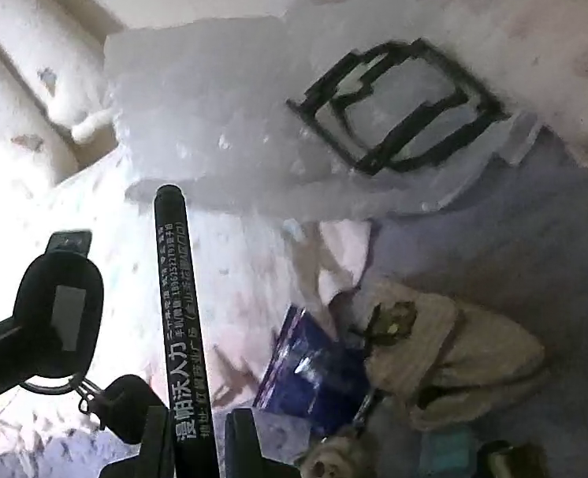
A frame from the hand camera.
sensor-to-point at (x=307, y=2) distance (m)	0.520
the black pen near (x=187, y=389) compared to the point at (x=104, y=177), nearer	black pen near (x=187, y=389)
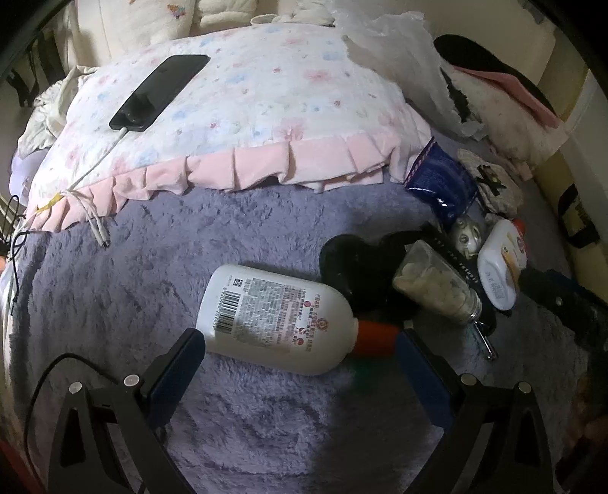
sensor-to-purple plush blanket near (x=151, y=266) distance (m)	0.169
the floral pillow near (x=247, y=106) compared to the red cap near (x=375, y=339), nearer	red cap
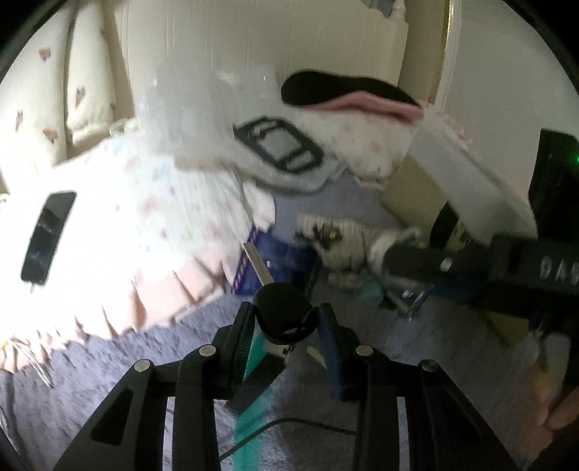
sensor-to-pink-frilled white quilt near (x=145, y=232) distance (m)	0.208
the lilac carpet near (x=119, y=366) compared to the point at (x=444, y=201), nearer	lilac carpet near (x=119, y=366)
